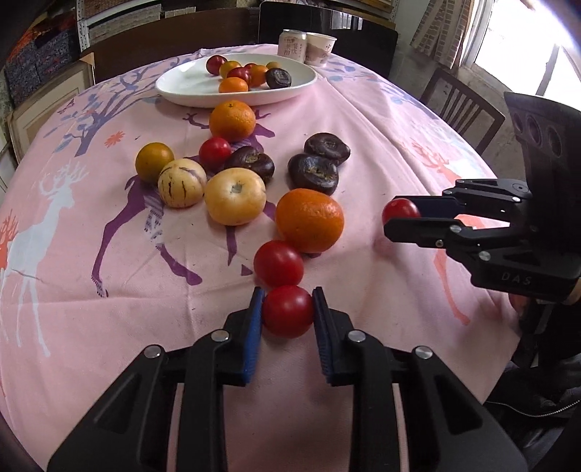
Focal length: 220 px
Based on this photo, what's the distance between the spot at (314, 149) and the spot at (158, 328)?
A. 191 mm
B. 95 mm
A. 191 mm
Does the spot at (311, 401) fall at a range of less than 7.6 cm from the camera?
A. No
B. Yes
A. No
